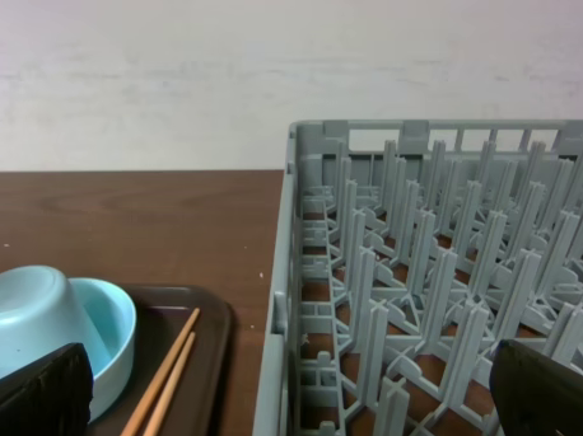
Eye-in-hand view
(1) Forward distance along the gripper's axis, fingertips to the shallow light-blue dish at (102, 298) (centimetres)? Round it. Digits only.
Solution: 19
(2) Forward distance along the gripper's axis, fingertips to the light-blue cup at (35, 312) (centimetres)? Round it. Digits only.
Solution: 12
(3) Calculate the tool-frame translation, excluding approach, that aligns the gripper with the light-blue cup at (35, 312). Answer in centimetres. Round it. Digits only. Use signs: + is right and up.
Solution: -14, -7
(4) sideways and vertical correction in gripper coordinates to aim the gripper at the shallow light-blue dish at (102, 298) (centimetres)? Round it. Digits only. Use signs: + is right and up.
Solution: -14, -11
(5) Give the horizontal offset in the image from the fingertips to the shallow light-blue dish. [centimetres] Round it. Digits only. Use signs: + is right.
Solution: -14
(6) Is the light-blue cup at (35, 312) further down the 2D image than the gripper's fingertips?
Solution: no
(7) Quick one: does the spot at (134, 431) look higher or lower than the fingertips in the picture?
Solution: lower
